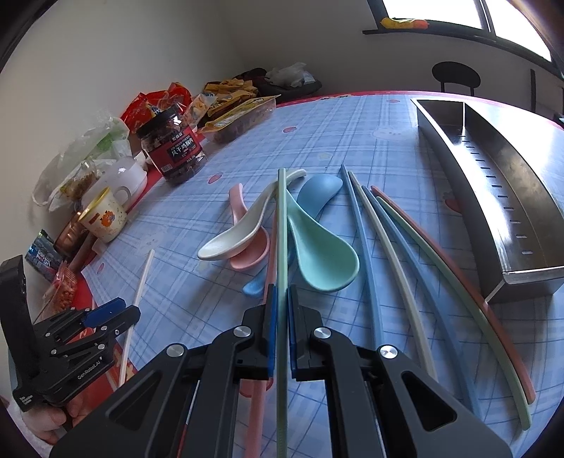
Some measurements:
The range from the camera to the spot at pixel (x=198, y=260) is 21 cm.
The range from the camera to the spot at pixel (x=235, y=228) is 18 cm.
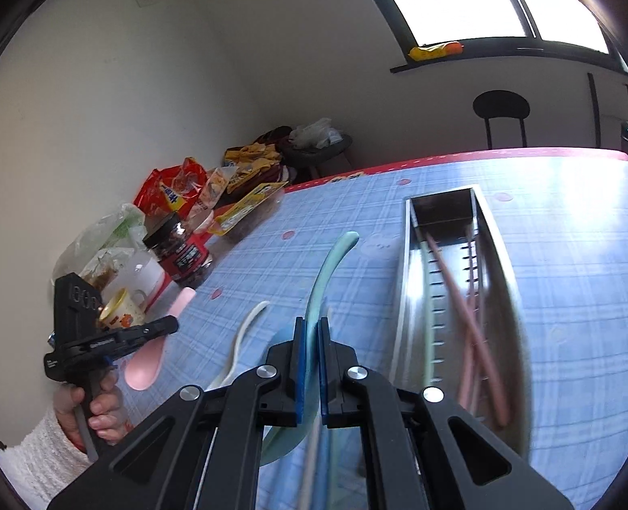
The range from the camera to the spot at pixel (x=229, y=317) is 33 cm.
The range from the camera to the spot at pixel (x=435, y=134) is 96 cm.
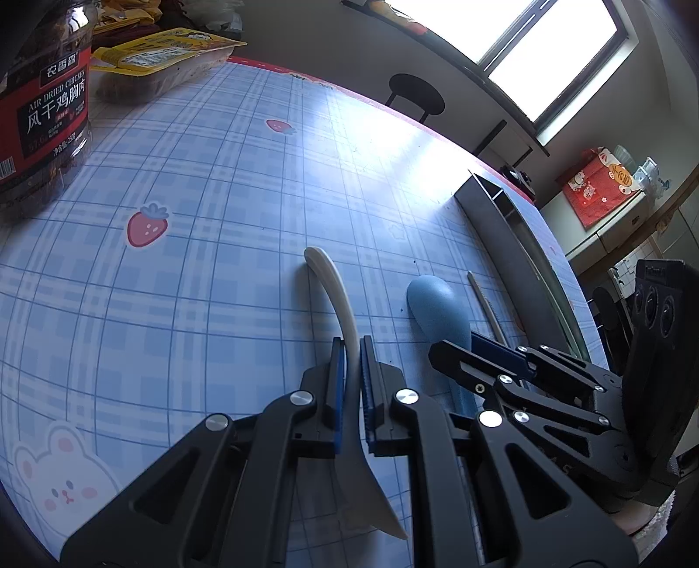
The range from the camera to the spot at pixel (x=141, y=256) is 10 cm.
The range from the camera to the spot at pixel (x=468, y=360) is 13 cm.
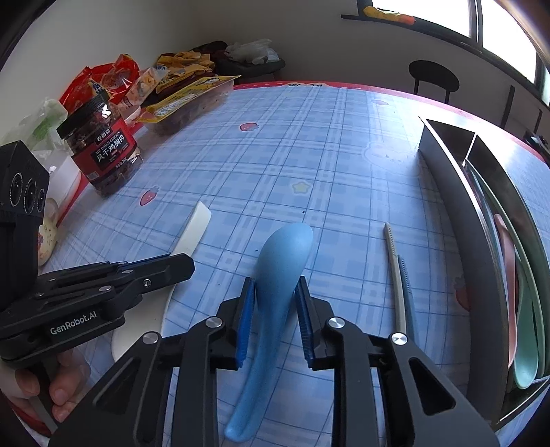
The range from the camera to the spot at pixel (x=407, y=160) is 19 cm.
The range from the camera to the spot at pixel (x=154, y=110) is 29 cm.
